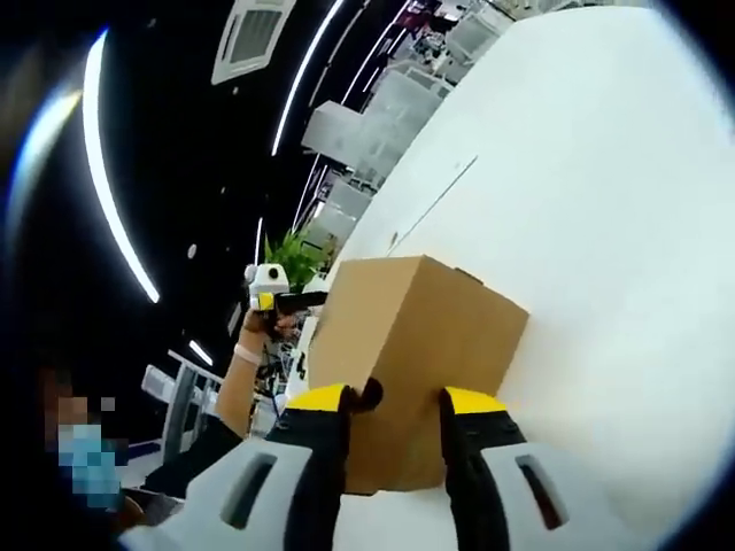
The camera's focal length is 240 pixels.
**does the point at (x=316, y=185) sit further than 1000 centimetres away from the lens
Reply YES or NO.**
NO.

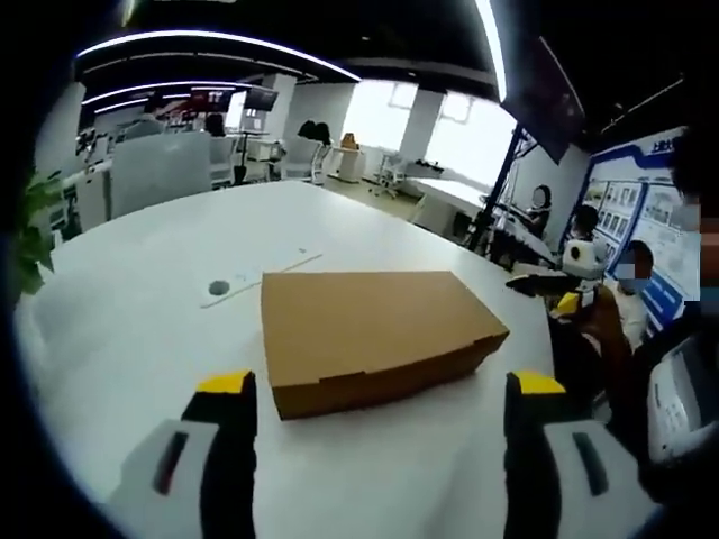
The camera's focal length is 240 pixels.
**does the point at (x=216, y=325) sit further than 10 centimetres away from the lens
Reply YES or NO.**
YES.

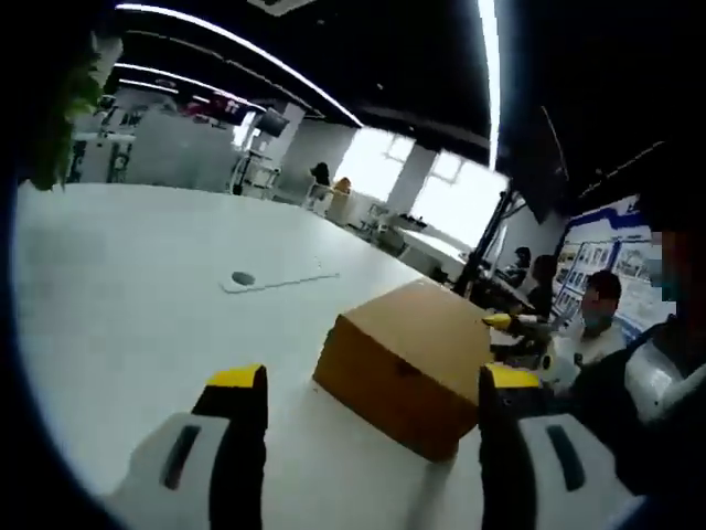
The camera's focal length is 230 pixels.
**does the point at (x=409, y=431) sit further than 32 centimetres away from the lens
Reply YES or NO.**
NO.

